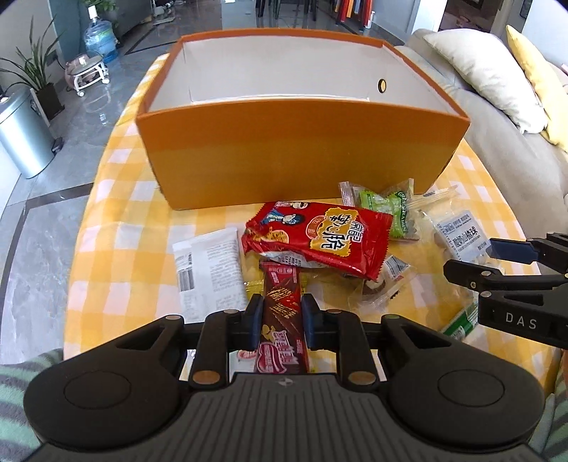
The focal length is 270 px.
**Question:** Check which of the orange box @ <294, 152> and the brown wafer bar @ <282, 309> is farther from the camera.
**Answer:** orange box

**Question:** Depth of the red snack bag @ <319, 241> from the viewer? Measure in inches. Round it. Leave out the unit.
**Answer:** 7

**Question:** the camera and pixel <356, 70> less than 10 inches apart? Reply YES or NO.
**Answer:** NO

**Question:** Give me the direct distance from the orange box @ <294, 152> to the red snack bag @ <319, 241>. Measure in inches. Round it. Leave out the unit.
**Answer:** 3

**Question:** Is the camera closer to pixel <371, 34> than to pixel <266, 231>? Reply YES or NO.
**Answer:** NO

